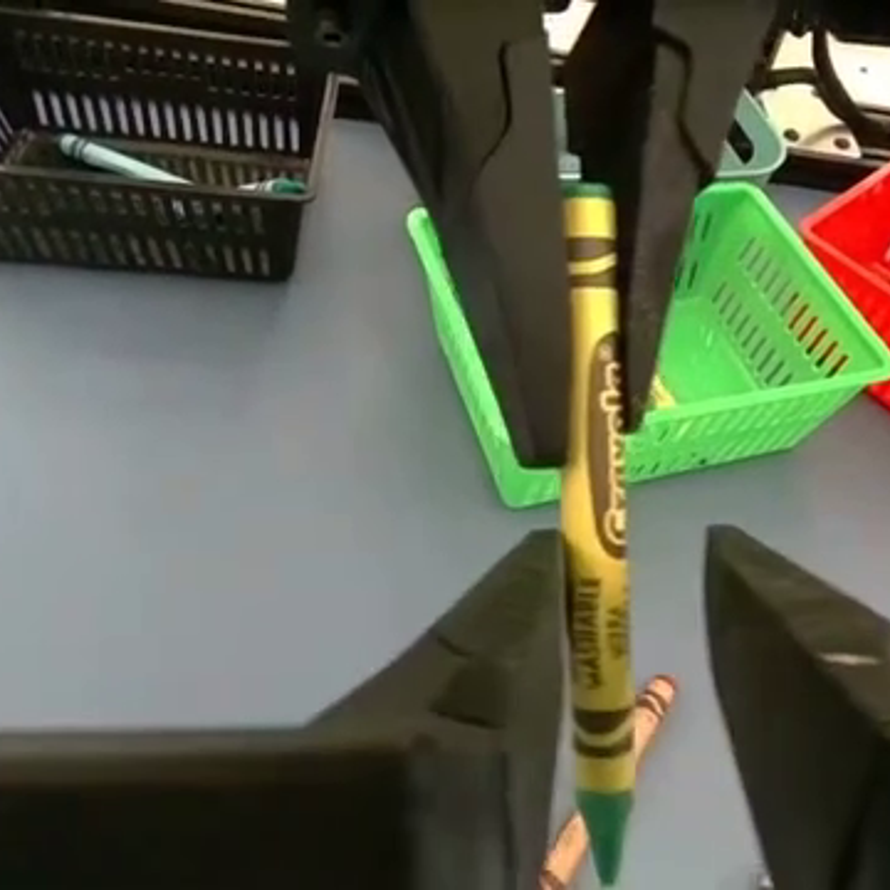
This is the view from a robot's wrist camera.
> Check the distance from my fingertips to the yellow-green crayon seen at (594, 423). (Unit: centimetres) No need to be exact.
Approx. 2 cm.
